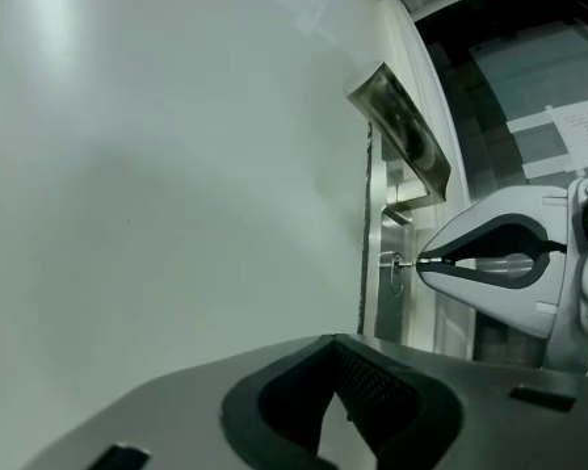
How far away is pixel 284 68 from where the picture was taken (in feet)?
0.421

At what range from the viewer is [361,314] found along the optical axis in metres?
0.146

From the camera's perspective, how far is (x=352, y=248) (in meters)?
0.148

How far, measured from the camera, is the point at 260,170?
4.36 inches

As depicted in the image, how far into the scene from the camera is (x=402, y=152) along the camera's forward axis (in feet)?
0.338

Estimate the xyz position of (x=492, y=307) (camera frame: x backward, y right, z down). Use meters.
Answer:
(-0.080, 0.120, 0.046)

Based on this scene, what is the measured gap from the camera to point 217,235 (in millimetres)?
94

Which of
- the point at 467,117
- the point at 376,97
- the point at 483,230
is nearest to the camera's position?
the point at 376,97

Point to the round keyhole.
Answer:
(397, 261)

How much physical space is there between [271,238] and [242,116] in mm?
73

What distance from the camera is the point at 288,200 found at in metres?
0.119

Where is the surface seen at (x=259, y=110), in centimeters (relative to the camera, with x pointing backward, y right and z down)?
(-11.4, -2.4, -7.7)

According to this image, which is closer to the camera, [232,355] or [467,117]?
[232,355]

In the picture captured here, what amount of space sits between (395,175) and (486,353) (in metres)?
0.416

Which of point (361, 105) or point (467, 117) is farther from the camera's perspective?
point (467, 117)

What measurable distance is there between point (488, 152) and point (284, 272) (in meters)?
0.659

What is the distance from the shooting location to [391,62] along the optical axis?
0.916 ft

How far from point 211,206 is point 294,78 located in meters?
0.121
